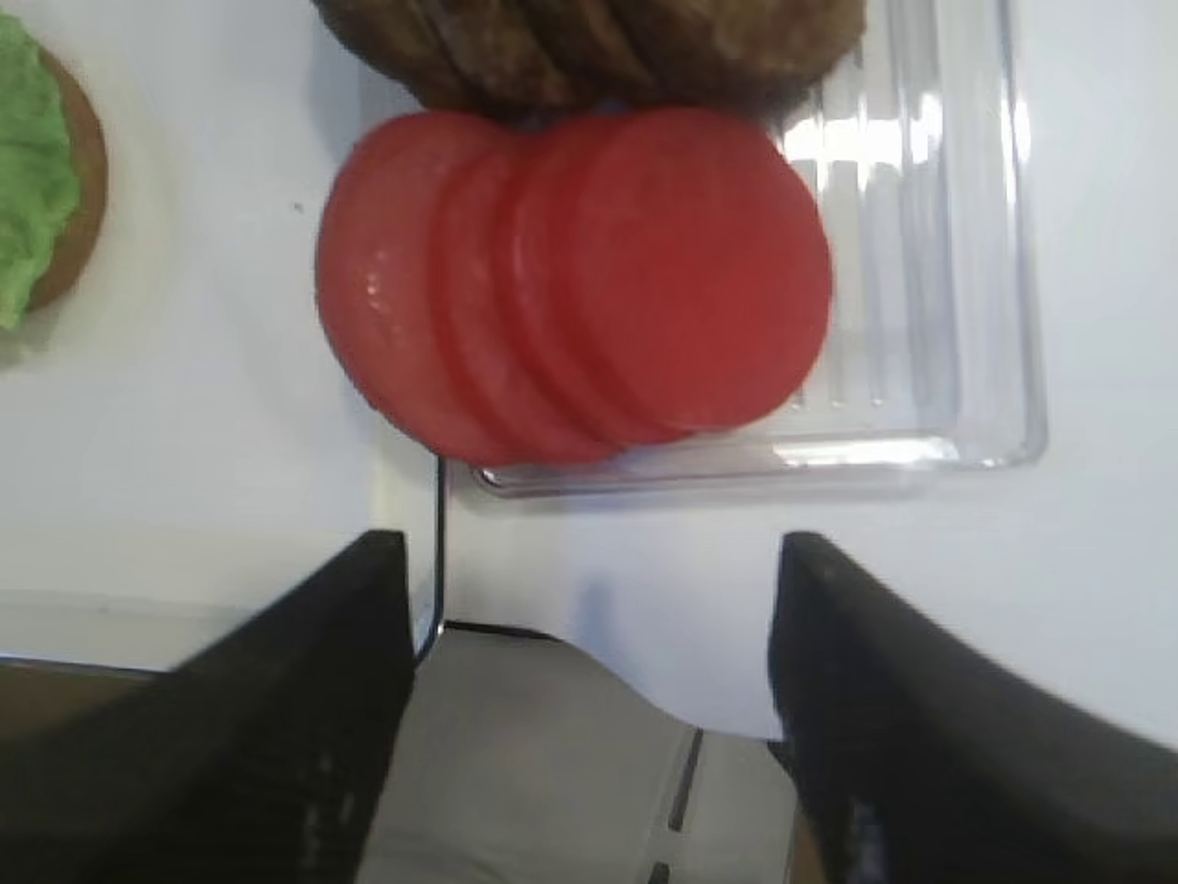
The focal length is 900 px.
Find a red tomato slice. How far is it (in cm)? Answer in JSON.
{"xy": [374, 238], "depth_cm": 19.1}
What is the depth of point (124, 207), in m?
0.28
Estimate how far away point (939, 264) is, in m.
0.24
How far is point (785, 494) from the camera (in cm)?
25.6
